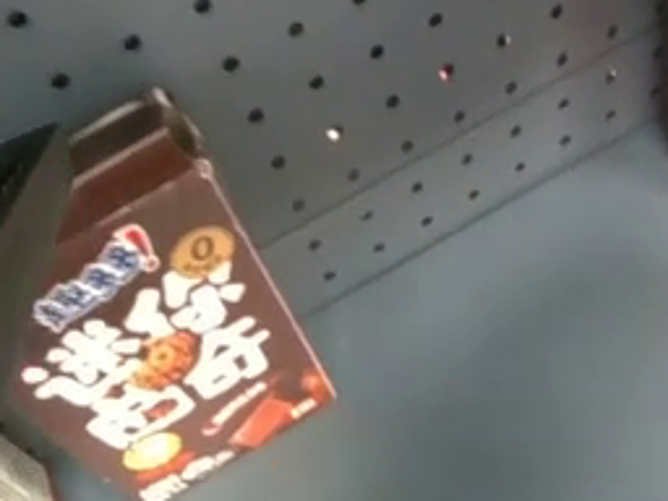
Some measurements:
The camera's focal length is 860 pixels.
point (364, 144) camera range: 35.0 cm
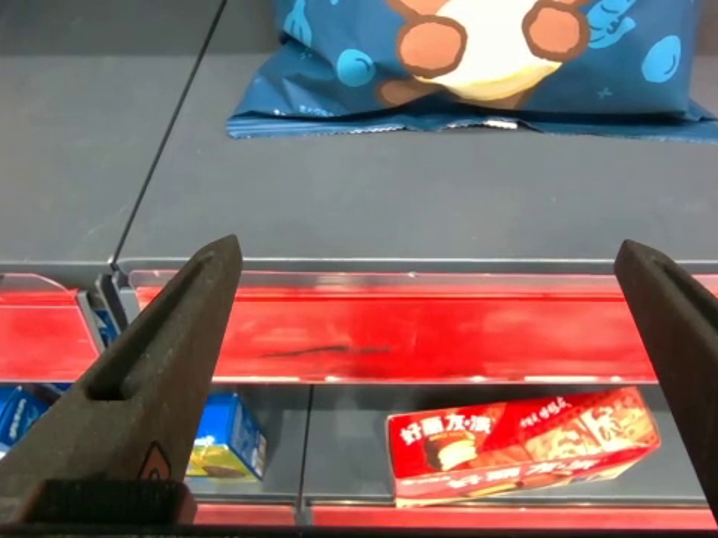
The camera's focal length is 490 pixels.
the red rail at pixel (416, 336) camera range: 17.8 cm
